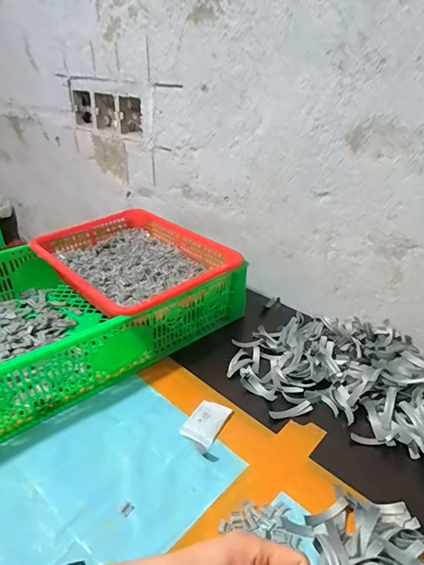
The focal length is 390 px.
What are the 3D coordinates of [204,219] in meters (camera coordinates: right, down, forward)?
(-0.015, -0.121, 0.783)

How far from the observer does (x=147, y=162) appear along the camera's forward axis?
0.83m

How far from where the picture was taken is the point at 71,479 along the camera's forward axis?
0.38 meters

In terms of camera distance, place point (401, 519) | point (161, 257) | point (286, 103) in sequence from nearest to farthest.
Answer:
point (401, 519) → point (286, 103) → point (161, 257)

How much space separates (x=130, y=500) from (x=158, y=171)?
2.121 ft

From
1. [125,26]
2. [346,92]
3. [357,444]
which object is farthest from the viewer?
[125,26]

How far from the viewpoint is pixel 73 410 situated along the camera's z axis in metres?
0.46

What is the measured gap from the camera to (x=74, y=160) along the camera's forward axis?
40.13 inches

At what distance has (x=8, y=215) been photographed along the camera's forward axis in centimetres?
138.9

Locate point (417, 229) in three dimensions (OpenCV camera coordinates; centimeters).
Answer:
(26.6, -6.6, 52.1)

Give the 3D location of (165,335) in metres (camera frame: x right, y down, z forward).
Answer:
(-0.068, 0.079, 0.559)

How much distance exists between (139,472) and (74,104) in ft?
2.82

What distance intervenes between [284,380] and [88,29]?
0.78 m

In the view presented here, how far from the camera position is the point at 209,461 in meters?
0.40

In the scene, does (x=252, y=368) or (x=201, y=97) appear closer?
(x=252, y=368)

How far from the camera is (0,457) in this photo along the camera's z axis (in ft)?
1.30

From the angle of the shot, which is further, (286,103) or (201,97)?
(201,97)

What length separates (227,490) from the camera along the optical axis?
14.71 inches

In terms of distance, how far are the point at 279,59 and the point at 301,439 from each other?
0.51 metres

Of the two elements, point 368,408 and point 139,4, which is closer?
point 368,408

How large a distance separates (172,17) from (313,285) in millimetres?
490

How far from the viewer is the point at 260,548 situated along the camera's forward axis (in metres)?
0.25

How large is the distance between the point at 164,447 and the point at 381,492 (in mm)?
237
